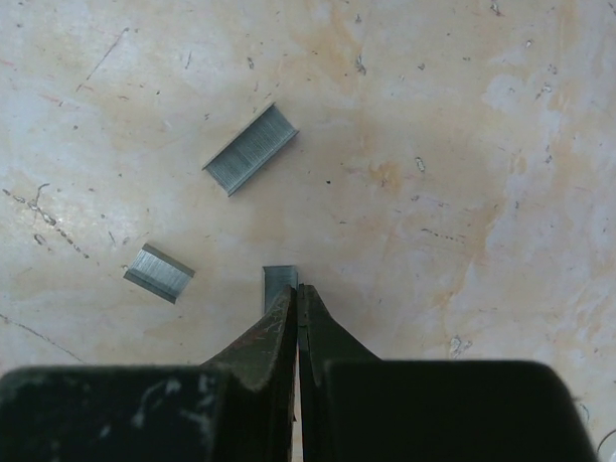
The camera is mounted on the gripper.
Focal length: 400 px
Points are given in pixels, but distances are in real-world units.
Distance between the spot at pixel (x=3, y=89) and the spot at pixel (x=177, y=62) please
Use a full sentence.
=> distance from the spot at pixel (x=3, y=89) to the spot at pixel (x=177, y=62) is roughly 5.1 cm
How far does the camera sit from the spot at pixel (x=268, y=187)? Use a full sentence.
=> Along the camera's viewing axis, the spot at pixel (x=268, y=187) is 14.2 cm out.
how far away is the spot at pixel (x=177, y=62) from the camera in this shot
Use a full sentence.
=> The spot at pixel (x=177, y=62) is at a depth of 12.5 cm.
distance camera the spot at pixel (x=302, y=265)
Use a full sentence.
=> The depth of the spot at pixel (x=302, y=265) is 15.3 cm.
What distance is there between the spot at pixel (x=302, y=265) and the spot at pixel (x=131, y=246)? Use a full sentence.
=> Going straight from the spot at pixel (x=302, y=265) to the spot at pixel (x=131, y=246) covers 6.2 cm.
